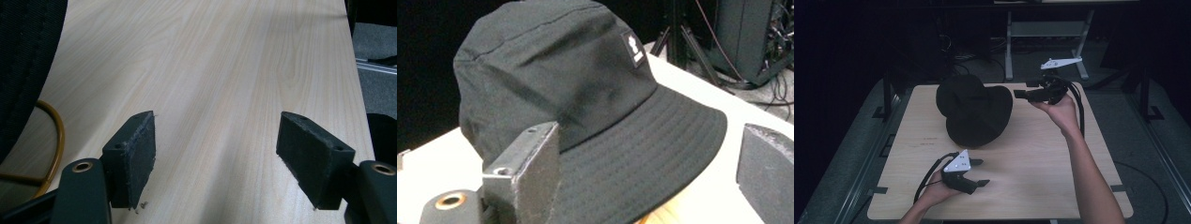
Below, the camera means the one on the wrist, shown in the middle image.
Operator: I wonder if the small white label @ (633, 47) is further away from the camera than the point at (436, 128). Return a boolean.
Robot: False
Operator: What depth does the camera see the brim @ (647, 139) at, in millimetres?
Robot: 196 mm.
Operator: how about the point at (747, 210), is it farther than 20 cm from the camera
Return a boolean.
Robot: True
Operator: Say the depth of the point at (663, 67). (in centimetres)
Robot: 56.8 cm.
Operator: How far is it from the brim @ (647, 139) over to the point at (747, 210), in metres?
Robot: 0.211 m.
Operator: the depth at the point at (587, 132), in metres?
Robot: 0.196 m.
